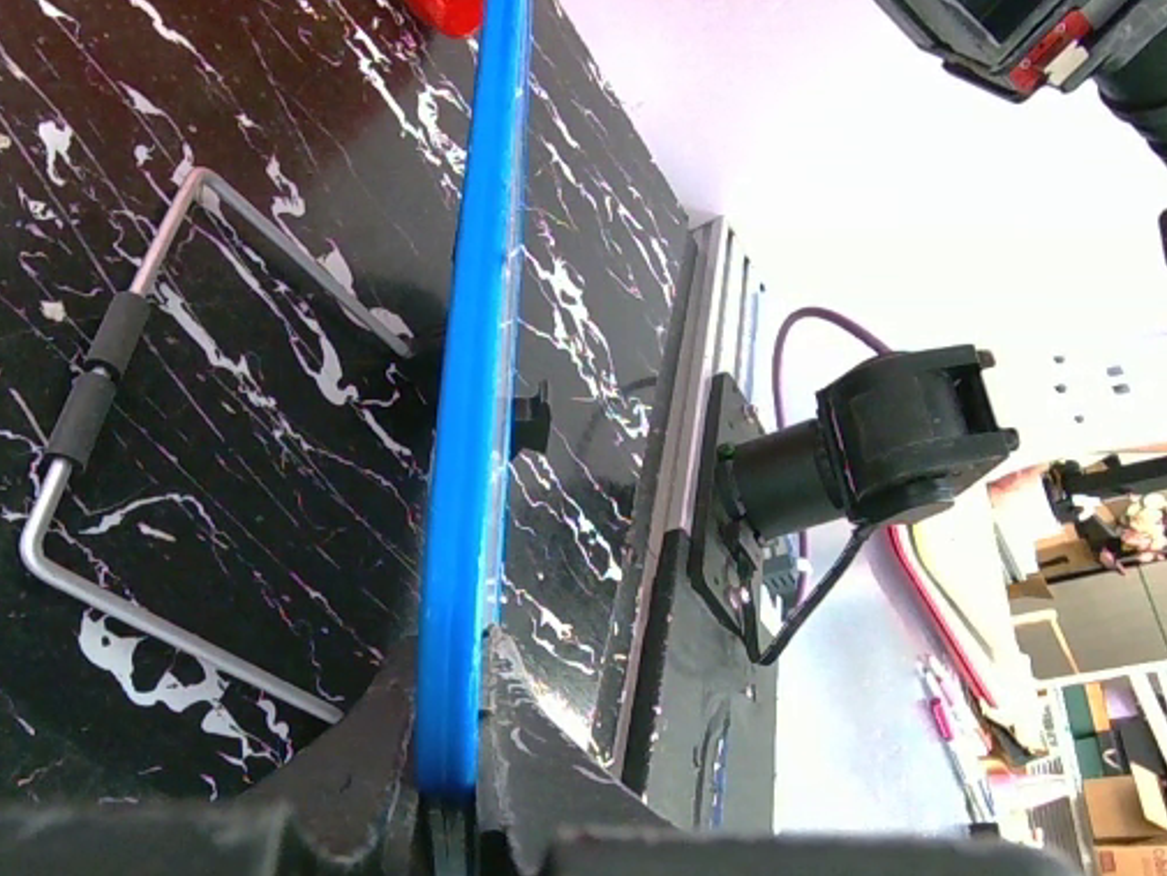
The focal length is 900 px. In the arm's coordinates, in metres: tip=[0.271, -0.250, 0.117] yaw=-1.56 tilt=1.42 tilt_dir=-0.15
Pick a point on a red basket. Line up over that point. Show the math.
Red basket: pixel (458, 15)
Where the gripper would land: (102, 766)
Gap right in the picture ≈ 0.094 m
Gap up in the picture ≈ 0.383 m
Picture right, in the arm's axes = (cos(yaw), sin(yaw)) = (cos(-1.56), sin(-1.56)) = (0.011, -1.000)
Picture up, in the arm's axes = (-sin(yaw), cos(yaw)) = (1.000, 0.011)
Move = gap right · picture right + gap up · picture up = 0.094 · (0.011, -1.000) + 0.383 · (1.000, 0.011) = (0.384, -0.090) m
Goal = tip + move = (0.271, -0.250) + (0.384, -0.090) = (0.655, -0.340) m
Length of the move = √(0.384² + (-0.090)²) = 0.394 m
Lined up already (within 0.02 m)? 0.394 ≥ 0.02, so no
